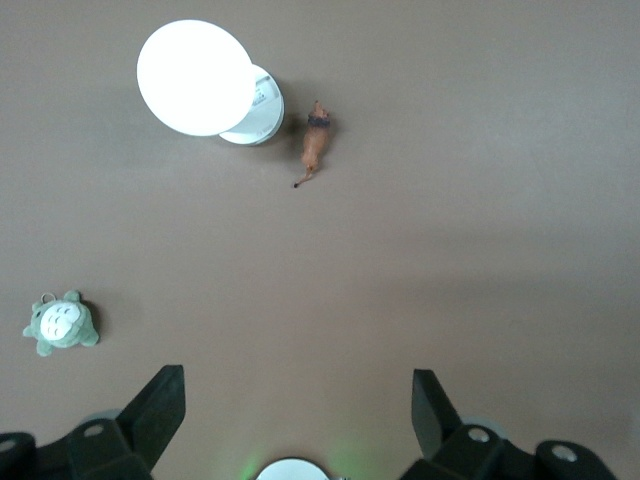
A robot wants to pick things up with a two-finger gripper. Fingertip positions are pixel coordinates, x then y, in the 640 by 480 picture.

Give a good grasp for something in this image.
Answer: [[297, 137], [331, 146]]

